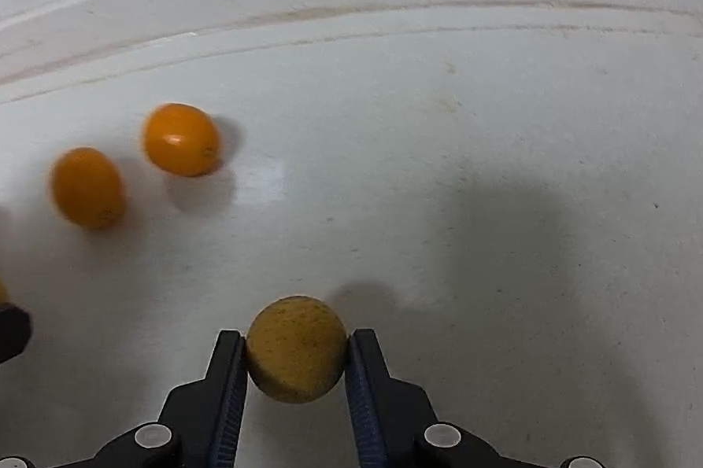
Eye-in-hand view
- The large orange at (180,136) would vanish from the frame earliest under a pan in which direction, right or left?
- right
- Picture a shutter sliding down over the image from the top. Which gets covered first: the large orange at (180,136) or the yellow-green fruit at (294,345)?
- the large orange
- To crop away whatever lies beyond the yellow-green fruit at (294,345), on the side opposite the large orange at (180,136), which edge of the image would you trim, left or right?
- right
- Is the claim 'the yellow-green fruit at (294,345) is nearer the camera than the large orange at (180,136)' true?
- yes
